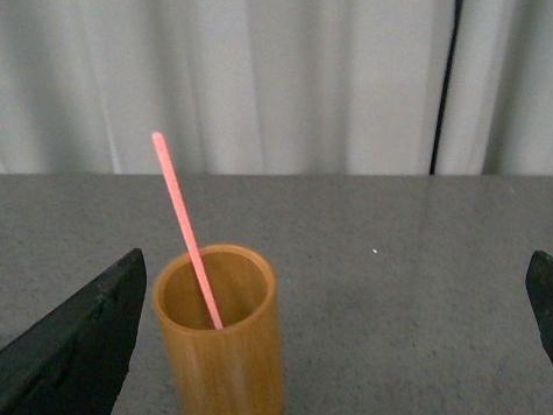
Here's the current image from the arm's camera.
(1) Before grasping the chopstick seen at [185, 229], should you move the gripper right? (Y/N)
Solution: N.
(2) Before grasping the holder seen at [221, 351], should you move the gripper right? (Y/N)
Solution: N.
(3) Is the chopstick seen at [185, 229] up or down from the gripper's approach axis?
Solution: The gripper should go down.
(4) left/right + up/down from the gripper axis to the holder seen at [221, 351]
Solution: It's 47mm left and 155mm down in the gripper's frame.
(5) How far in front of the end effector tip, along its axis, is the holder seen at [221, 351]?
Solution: Close to 96mm.
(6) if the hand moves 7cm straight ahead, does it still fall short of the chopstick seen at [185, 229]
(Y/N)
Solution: Y.
